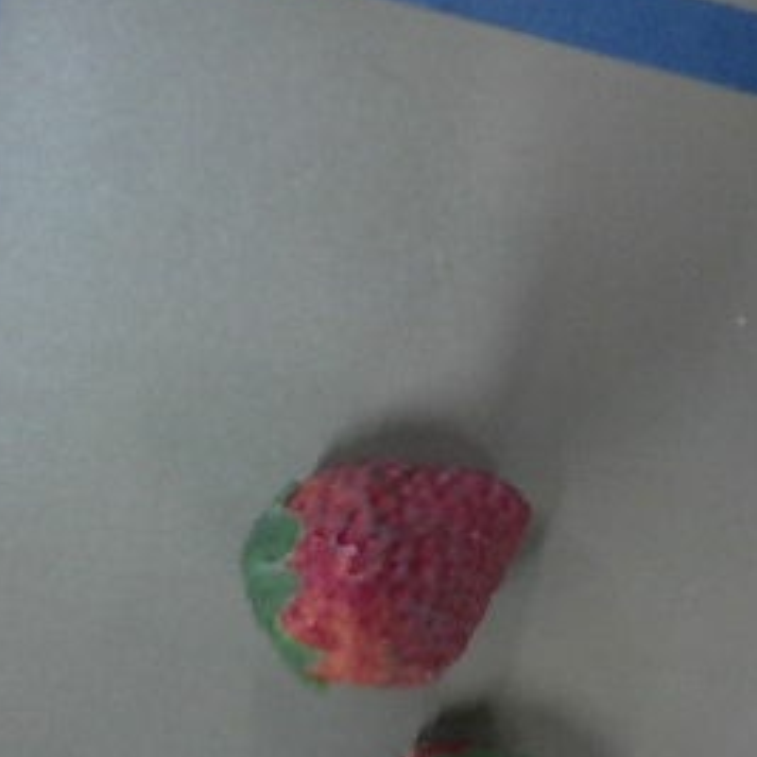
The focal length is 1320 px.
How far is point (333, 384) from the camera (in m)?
0.187
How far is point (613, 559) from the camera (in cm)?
19.5
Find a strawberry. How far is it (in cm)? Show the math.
Location: (375, 568)
Endpoints: (241, 566), (499, 580)
Apparent size = sqrt((499 - 241)^2 + (580 - 566)^2) = 258 px
True size ≈ 3.5 cm
Distance = focal length * true size / apparent size = 1320 * 3.5 / 258 = 17.9 cm
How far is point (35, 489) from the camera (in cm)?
19.8
